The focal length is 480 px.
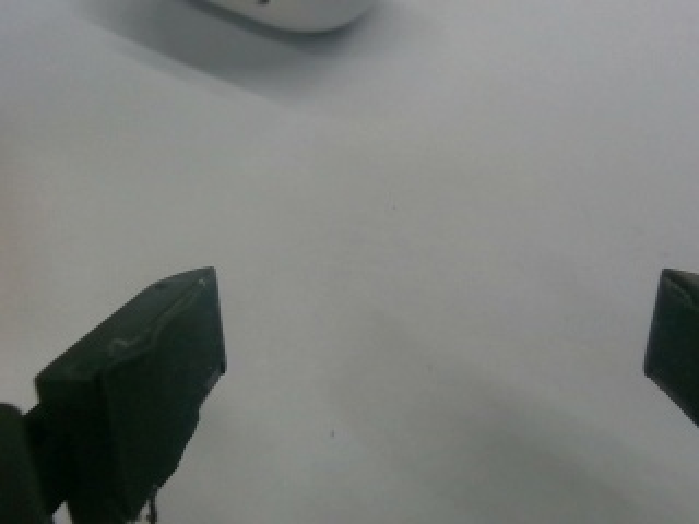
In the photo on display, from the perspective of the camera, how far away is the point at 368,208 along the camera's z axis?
0.166m

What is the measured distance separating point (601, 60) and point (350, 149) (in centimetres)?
12.9

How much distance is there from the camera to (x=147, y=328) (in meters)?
0.073

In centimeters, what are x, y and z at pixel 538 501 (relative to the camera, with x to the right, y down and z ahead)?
(4.8, 6.1, 11.6)

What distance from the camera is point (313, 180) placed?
17.3 cm

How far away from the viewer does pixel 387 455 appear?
124 mm

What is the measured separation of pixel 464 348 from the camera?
13.8 cm

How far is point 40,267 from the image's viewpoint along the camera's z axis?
157mm

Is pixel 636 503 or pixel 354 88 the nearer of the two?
pixel 636 503

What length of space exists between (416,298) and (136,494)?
0.096 meters

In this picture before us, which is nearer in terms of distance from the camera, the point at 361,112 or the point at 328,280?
the point at 328,280

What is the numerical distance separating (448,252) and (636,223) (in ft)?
0.228

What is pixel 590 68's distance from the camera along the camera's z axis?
0.204 metres

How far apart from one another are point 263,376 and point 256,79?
12.8 cm

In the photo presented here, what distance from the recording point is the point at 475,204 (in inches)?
6.52

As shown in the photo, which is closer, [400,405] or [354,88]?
[400,405]

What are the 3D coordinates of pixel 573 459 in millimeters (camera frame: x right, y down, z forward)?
(59, 53, 121)
